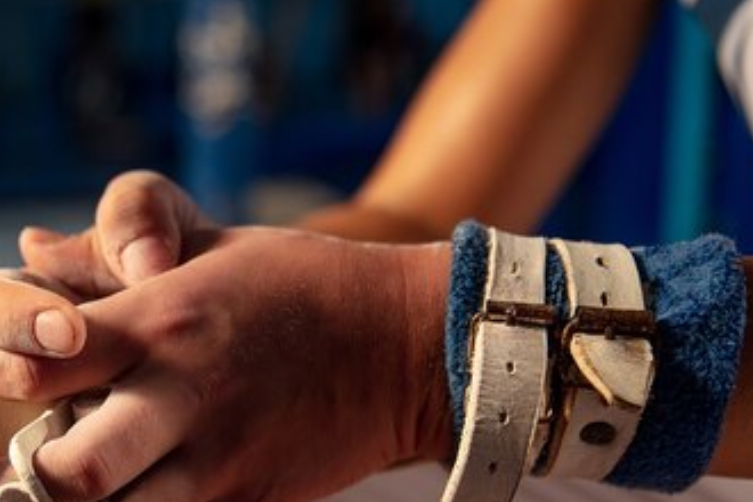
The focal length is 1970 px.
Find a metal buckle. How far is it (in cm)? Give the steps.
Position in the image: (610, 322)
Edges: (567, 325), (653, 322)
Size in pixels = √((653 - 567)² + (325 - 322)²) = 86 px
Actual size ≈ 2.3 cm
Depth = focal length · actual size / size in pixels = 1970 · 2.3 / 86 = 52.7 cm
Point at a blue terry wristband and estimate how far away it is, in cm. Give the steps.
Position in the image: (678, 347)
Edges: (452, 274), (733, 384)
Size in pixels = √((733 - 452)² + (384 - 274)²) = 302 px
Actual size ≈ 8.2 cm
Depth = focal length · actual size / size in pixels = 1970 · 8.2 / 302 = 53.5 cm
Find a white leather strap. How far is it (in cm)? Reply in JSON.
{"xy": [500, 391], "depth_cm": 52.7}
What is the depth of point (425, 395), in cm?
54.1
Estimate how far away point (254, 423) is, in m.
0.53
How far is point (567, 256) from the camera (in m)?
0.54
